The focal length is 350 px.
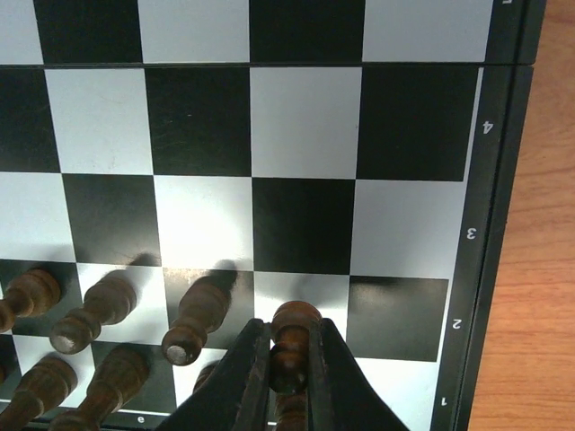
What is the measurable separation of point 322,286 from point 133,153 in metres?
0.074

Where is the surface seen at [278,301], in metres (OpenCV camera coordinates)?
(-0.003, 0.029, 0.119)

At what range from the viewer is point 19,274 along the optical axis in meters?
0.126

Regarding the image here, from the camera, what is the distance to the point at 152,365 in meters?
0.131

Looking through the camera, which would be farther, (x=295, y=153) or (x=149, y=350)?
(x=149, y=350)

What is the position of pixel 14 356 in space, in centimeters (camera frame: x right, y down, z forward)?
(-10.7, 5.6, 13.7)

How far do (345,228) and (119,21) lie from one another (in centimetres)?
9.0

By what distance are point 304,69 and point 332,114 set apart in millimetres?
15

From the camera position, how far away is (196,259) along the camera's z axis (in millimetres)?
118

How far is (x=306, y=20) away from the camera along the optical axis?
95mm

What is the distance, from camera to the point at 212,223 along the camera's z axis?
0.114 m

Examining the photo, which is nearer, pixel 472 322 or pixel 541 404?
pixel 472 322

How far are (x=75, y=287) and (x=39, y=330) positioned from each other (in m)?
0.026

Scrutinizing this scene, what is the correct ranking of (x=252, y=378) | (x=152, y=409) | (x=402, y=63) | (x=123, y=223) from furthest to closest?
(x=152, y=409), (x=123, y=223), (x=402, y=63), (x=252, y=378)

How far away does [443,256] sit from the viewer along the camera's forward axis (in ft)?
0.361

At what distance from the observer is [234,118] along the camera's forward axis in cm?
10.4

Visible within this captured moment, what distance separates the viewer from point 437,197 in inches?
4.15
